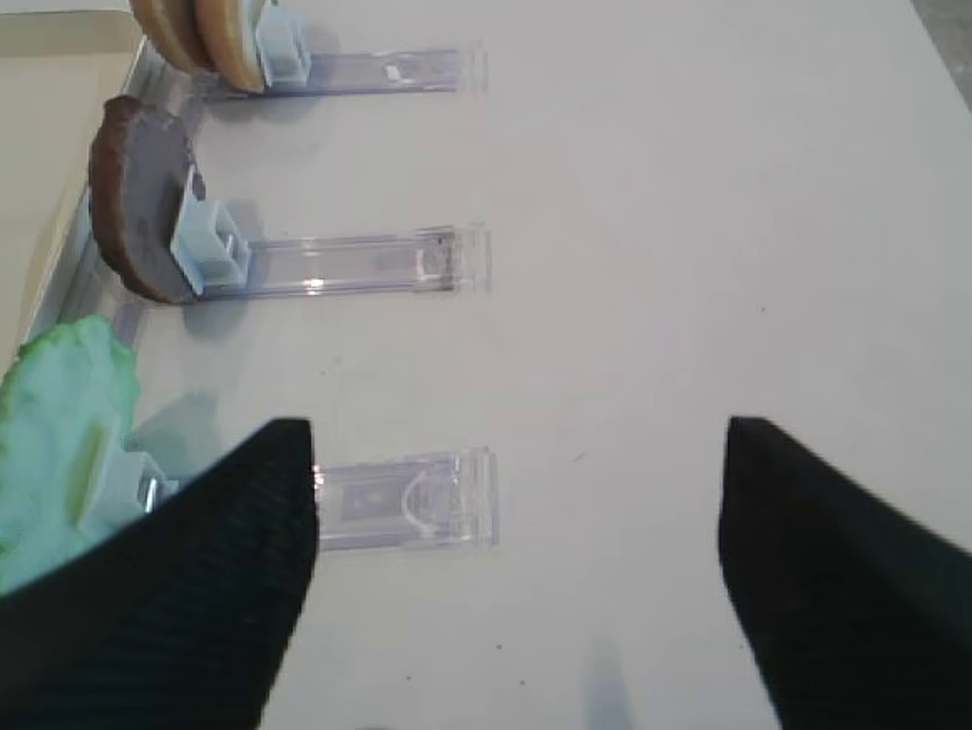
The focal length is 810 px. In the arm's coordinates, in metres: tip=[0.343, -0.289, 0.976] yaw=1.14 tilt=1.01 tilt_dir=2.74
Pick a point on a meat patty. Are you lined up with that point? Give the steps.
Meat patty: pixel (139, 203)
Where the gripper would land if it went straight down: (539, 723)
Error right in the image ≈ -0.160 m
Error up in the image ≈ 0.184 m
Image right, in the arm's axes = (cos(yaw), sin(yaw)) = (cos(1.14), sin(1.14)) = (0.418, 0.909)
Image up, in the arm's axes = (-sin(yaw), cos(yaw)) = (-0.909, 0.418)
Move = error right * image right + error up * image up = -0.160 * (0.418, 0.909) + 0.184 * (-0.909, 0.418) = (-0.234, -0.069) m
Target = tip + move = (0.343, -0.289) + (-0.234, -0.069) = (0.109, -0.358) m
Distance to move = sqrt((-0.234)^2 + (-0.069)^2) = 0.244 m
Lined up (within 0.02 m)? 0.244 >= 0.02, so no
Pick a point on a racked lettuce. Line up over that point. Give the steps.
Racked lettuce: pixel (56, 447)
Where the gripper would land if it went straight down: (539, 723)
Error right in the image ≈ -0.157 m
Error up in the image ≈ 0.071 m
Image right, in the arm's axes = (cos(yaw), sin(yaw)) = (cos(1.14), sin(1.14)) = (0.418, 0.909)
Image up, in the arm's axes = (-sin(yaw), cos(yaw)) = (-0.909, 0.418)
Move = error right * image right + error up * image up = -0.157 * (0.418, 0.909) + 0.071 * (-0.909, 0.418) = (-0.130, -0.113) m
Target = tip + move = (0.343, -0.289) + (-0.130, -0.113) = (0.213, -0.402) m
Distance to move = sqrt((-0.130)^2 + (-0.113)^2) = 0.172 m
Already lined up (within 0.02 m)? 0.172 >= 0.02, so no
